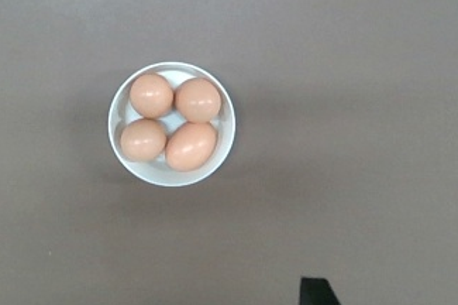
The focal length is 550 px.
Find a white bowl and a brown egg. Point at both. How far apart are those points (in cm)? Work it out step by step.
White bowl: at (155, 171), depth: about 52.4 cm
Brown egg: at (190, 147), depth: about 51.1 cm
Gap in the image plane: about 4.1 cm
Depth gap = 52.4 - 51.1 = 1.3 cm
Straight-line distance = sqrt(gap in the image plane^2 + depth gap^2) = sqrt(4.1^2 + 1.3^2) = 4.3 cm
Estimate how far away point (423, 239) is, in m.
0.577
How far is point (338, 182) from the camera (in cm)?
56.7
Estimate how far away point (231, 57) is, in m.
0.548
